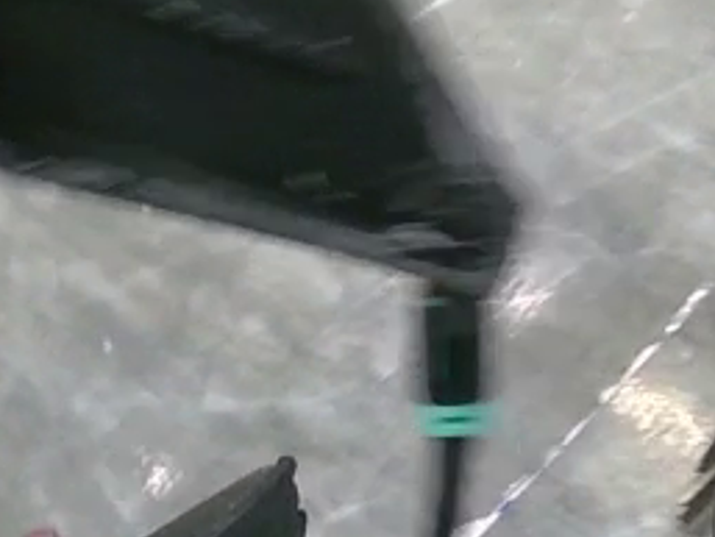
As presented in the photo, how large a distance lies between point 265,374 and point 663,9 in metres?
0.162

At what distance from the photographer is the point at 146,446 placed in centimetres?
32.9

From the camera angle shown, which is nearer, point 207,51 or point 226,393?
point 207,51

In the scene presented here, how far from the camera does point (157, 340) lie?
1.121ft

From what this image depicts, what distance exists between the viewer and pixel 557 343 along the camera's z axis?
301 mm

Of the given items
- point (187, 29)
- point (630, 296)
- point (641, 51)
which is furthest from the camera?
point (641, 51)

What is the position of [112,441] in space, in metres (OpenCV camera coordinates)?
(-0.070, 0.051, 0.334)

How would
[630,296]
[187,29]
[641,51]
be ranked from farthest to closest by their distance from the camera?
[641,51] → [630,296] → [187,29]

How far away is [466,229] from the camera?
0.510ft

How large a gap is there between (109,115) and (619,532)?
18.4 cm

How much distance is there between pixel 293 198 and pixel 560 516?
162 millimetres

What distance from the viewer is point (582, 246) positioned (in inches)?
12.17

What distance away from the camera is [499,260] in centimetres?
15.7

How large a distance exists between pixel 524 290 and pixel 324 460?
74 mm

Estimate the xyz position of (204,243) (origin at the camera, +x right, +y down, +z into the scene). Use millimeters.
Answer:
(-45, -7, 350)

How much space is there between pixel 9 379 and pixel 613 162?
0.637 feet

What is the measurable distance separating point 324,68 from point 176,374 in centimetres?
20.1

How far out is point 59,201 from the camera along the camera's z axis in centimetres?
37.3

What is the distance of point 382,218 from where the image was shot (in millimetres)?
154

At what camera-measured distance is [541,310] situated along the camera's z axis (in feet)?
1.004

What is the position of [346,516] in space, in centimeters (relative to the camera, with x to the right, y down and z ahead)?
(-0.3, 6.8, 30.2)

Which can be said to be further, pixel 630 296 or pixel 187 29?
pixel 630 296
